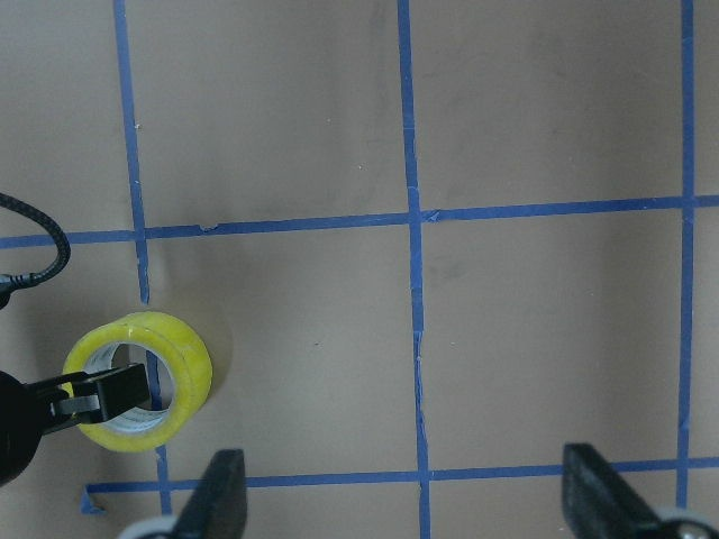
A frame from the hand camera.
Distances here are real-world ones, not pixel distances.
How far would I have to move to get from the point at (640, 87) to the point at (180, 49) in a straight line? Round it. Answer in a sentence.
I'd say 40 cm.
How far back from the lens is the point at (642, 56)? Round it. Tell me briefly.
Approximately 44 cm.
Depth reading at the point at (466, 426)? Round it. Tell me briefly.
Roughly 48 cm from the viewpoint.
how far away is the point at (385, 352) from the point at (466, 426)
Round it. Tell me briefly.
Somewhere around 10 cm.
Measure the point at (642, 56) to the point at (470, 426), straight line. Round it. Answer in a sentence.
The distance is about 36 cm.
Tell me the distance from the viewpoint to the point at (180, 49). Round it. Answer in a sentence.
It's about 45 cm away.
